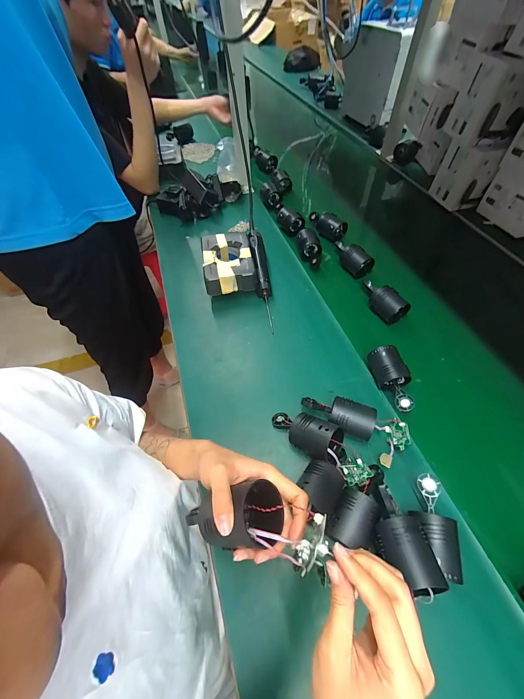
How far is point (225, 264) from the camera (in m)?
0.60
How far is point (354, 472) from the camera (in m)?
0.40
